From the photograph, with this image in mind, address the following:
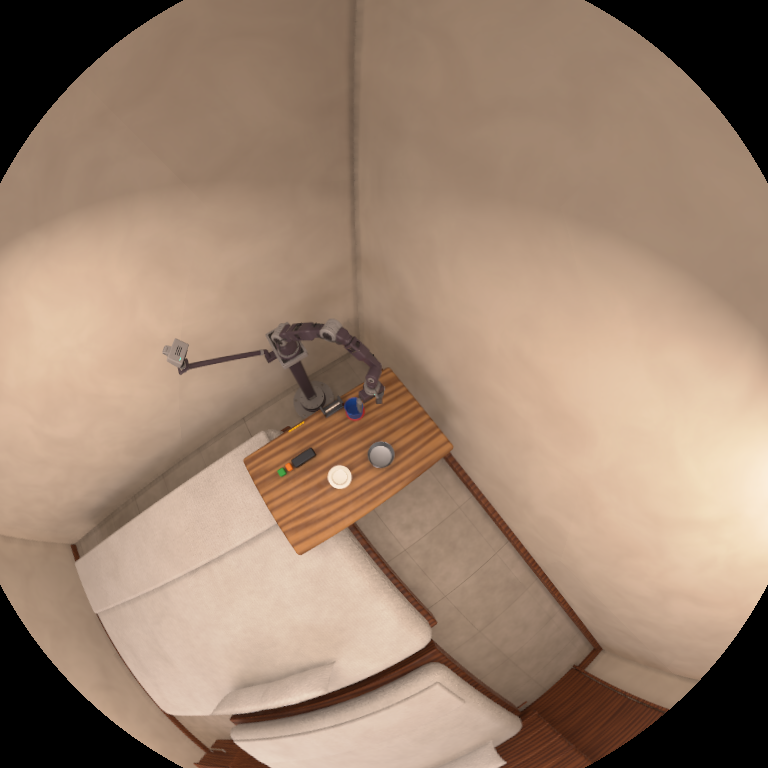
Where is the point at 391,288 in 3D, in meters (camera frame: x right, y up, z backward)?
(0.042, 0.538, -1.405)

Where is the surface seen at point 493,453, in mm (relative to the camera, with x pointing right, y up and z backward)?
(649, -412, -1418)

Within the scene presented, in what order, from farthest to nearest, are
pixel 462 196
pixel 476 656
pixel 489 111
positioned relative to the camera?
pixel 476 656 > pixel 462 196 > pixel 489 111

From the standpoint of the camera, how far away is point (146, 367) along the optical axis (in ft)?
3.431

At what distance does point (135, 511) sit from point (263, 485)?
212.5 centimetres

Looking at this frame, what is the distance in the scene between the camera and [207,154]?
1.763 feet

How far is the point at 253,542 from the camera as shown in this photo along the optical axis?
1240mm

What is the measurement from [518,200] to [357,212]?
3.135 ft

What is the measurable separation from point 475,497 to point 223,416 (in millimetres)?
2196

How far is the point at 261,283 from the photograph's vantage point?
48.98 inches

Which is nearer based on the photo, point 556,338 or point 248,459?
point 556,338

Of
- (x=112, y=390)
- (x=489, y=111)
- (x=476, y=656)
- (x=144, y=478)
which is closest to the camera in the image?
(x=489, y=111)

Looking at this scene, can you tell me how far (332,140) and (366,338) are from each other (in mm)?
1590

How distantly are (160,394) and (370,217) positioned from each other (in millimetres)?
1654

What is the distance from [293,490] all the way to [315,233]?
134.5 cm

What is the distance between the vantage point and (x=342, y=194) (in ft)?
3.565

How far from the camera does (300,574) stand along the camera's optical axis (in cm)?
118.6

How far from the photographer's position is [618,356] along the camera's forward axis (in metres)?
0.517

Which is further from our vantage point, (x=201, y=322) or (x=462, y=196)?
(x=201, y=322)

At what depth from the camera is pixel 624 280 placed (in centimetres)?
40.4

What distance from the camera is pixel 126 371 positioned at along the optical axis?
3.102ft

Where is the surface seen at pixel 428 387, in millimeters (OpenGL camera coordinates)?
(295, -23, -1712)

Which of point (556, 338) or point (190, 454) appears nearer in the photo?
point (556, 338)
